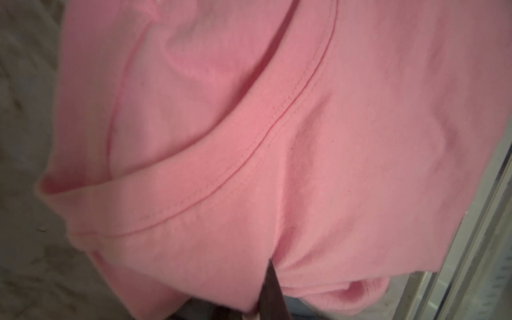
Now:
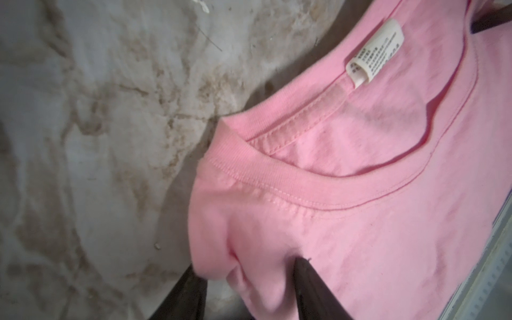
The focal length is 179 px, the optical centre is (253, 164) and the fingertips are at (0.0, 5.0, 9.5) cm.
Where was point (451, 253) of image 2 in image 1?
[459, 111]
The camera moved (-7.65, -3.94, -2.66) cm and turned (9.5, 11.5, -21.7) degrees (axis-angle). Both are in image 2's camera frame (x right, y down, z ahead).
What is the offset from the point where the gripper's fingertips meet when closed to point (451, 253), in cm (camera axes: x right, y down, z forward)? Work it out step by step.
Same point in image 1: (459, 111)
Lens distortion: small
With the camera's turn undone = (459, 111) rotated by (-9.5, -11.5, 21.7) degrees = (390, 207)
Disparity in x = 390 - 451 = -61 px
Pixels from centre = 390 - 253 = 137 px
Depth = (focal length × move right - pixels from centre × move ahead) / disparity = (179 × (-7.65) - 137 × (-2.66)) / (-61) = (-1369.35 - (-364.42)) / (-61) = -1004.93 / (-61) = 16.5 cm
Right of the camera ≈ 18.3 cm
Down from the camera ≈ 7.7 cm
From the fingertips = (right, down, depth) - fingertips = (18.3, 7.7, 16.5) - (0.0, 5.0, 9.5) = (18.3, 2.7, 7.0) cm
Would the fingertips close on that exact spot? no
